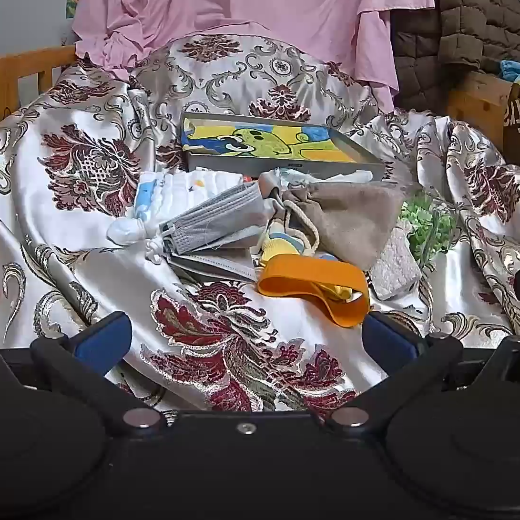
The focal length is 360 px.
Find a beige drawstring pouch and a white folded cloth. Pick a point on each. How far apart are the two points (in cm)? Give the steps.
Beige drawstring pouch: pixel (343, 218), depth ≈ 40.6 cm
White folded cloth: pixel (181, 189), depth ≈ 36.2 cm
Difference across the image ≈ 18.1 cm
Depth difference = 40.6 - 36.2 = 4.4 cm
Straight-line distance = √(difference across the image² + depth difference²) = √(18.1² + 4.4²) = 18.6 cm
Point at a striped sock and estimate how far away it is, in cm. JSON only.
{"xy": [275, 241], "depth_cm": 37.2}
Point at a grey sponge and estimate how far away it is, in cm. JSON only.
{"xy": [395, 265], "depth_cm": 35.9}
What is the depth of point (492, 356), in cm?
7.5
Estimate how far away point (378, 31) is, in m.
0.90
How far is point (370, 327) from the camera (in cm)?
12.6
